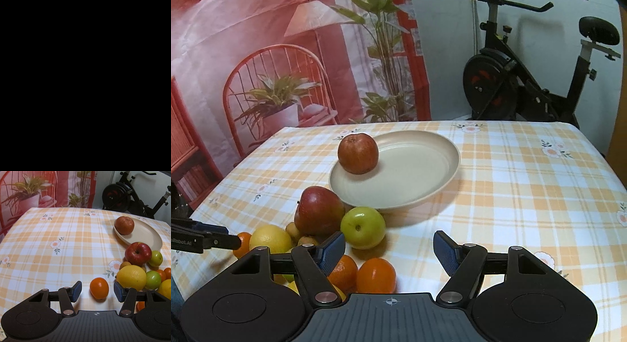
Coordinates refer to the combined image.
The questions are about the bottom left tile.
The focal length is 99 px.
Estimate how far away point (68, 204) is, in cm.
70.4
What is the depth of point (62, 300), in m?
0.08
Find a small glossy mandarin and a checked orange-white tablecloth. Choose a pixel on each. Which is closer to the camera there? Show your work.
Small glossy mandarin: at (99, 288), depth ≈ 16.9 cm
Checked orange-white tablecloth: at (60, 252), depth ≈ 24.3 cm
Comparison: 16.9 < 24.3
Closer to the camera: small glossy mandarin
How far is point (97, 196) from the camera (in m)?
1.34
